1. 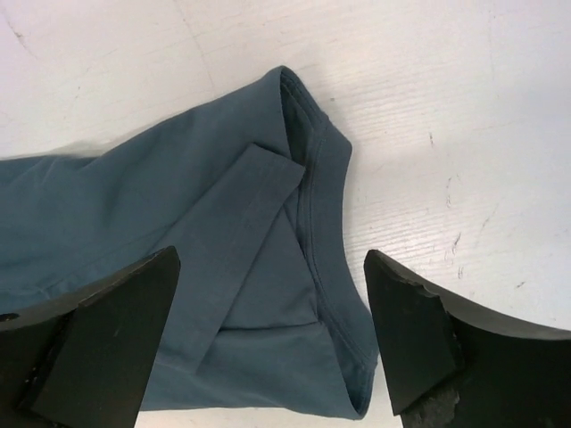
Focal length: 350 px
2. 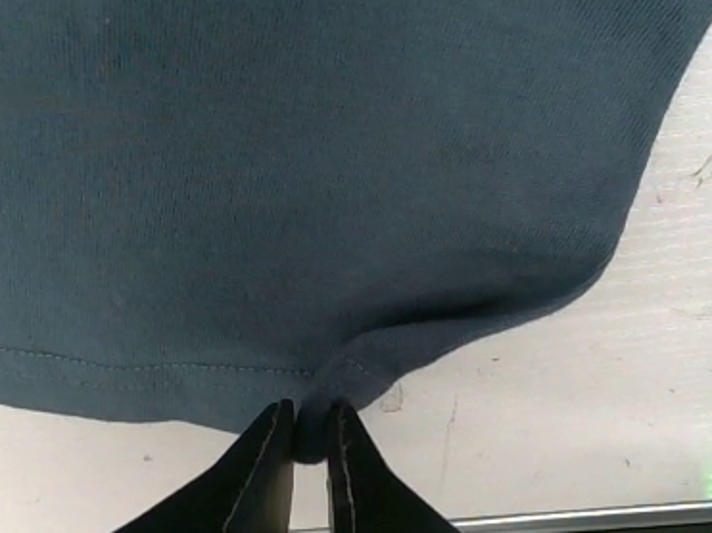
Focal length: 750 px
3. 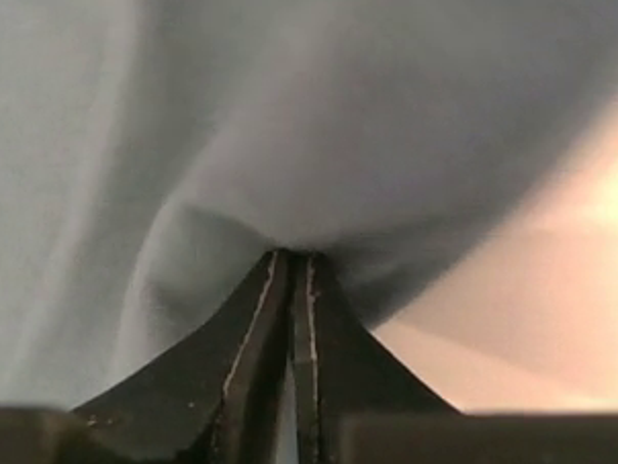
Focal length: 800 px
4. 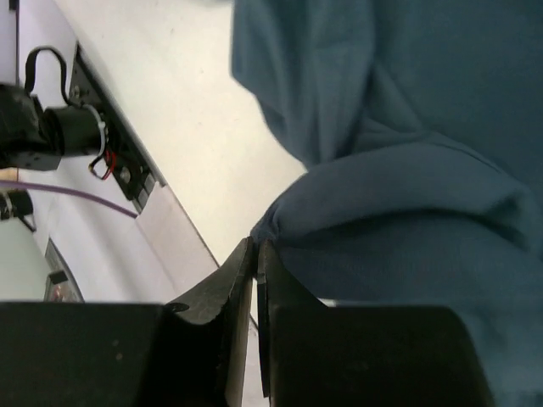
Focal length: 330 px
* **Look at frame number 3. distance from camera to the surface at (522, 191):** 128 mm
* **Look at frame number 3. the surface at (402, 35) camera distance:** 125 mm
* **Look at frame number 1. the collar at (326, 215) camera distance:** 261 mm
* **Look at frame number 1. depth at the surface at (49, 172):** 272 mm
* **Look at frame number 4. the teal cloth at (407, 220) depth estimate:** 164 mm
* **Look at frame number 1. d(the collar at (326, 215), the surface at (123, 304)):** 181 mm
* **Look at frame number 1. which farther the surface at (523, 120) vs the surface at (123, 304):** The surface at (523, 120)
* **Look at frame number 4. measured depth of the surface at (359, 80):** 189 mm
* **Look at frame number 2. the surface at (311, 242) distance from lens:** 142 mm
